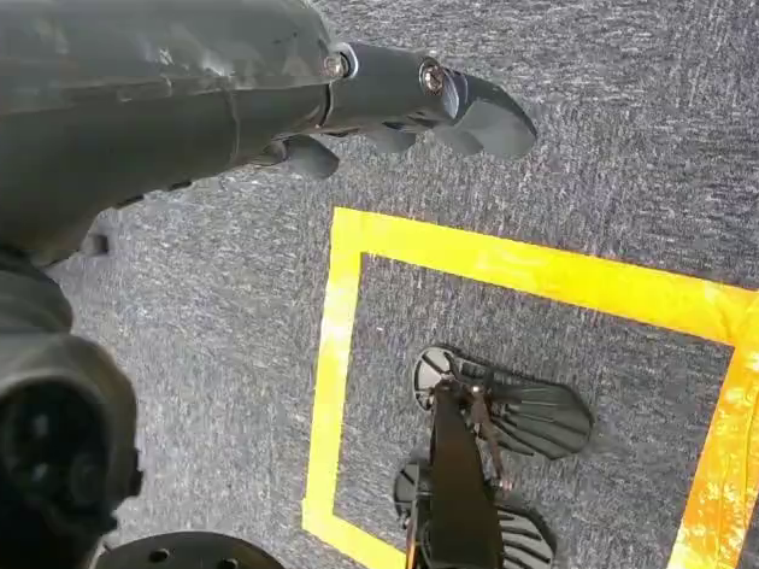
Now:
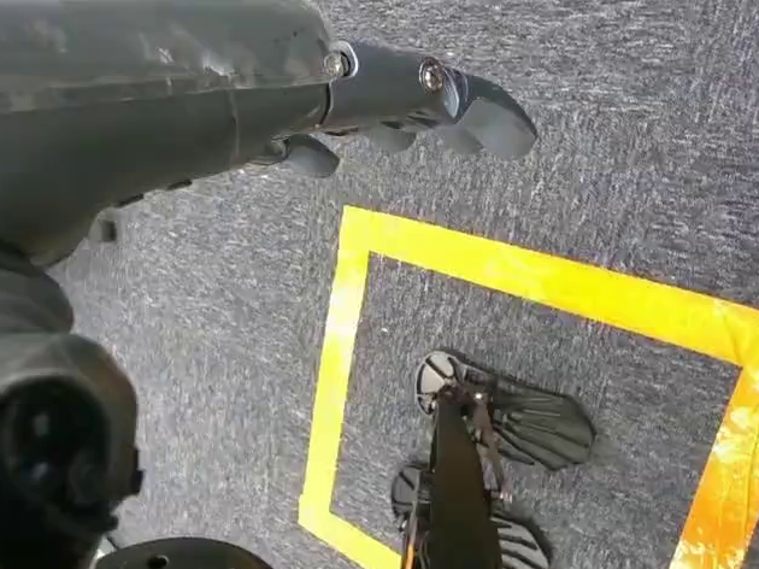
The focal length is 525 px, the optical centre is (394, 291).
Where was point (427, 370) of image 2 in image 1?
[423, 367]
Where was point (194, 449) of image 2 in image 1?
[195, 458]
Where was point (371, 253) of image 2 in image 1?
[363, 253]
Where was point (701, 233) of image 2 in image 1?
[687, 216]
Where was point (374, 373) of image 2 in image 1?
[371, 372]
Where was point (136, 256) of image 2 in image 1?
[129, 268]
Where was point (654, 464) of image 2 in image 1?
[653, 449]
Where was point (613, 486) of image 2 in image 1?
[613, 473]
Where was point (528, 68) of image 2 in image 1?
[510, 62]
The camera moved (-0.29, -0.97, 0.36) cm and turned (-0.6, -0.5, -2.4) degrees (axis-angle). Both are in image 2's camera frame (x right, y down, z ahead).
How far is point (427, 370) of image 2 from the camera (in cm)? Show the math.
Match in image 1: (423, 367)
Lens distortion: small
Corrected for the turn = (423, 367) rotated by (0.6, 0.5, 2.4) degrees = (424, 363)
Parallax in y = 363 − 370 = -7 px, too small to triangulate
Estimated depth ≈ 71.1 cm
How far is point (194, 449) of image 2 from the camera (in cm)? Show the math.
Match in image 1: (195, 458)
Lens distortion: small
Corrected for the turn = (195, 458) rotated by (0.6, 0.5, 2.4) degrees = (194, 443)
Parallax in y = 443 − 449 = -6 px, too small to triangulate
Estimated depth ≈ 109.2 cm
